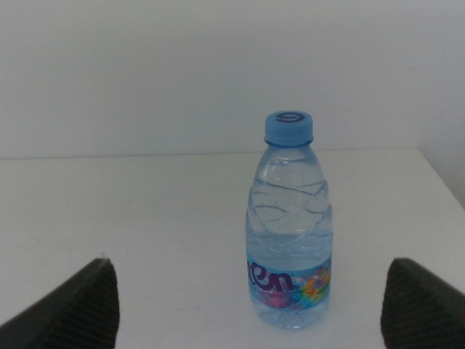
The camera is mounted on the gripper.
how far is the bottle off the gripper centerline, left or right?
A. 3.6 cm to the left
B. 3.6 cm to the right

B

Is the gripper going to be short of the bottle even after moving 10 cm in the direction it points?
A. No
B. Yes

B

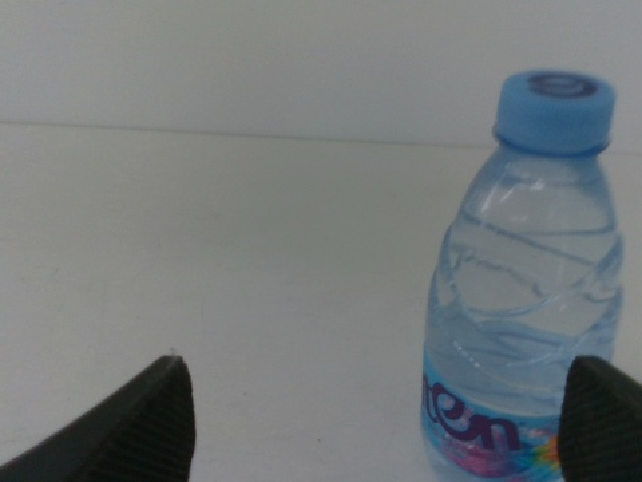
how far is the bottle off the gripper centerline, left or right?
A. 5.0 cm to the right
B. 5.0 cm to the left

A

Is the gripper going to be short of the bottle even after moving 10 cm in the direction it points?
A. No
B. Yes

A

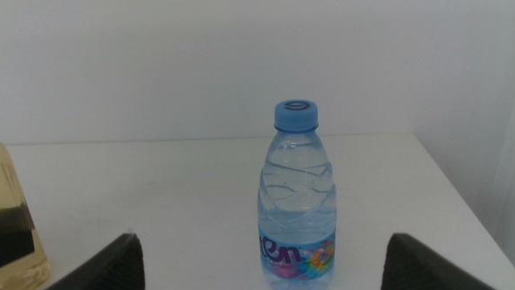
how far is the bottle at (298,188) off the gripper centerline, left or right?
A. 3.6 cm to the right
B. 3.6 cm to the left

A

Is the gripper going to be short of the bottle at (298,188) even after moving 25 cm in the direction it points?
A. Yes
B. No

B

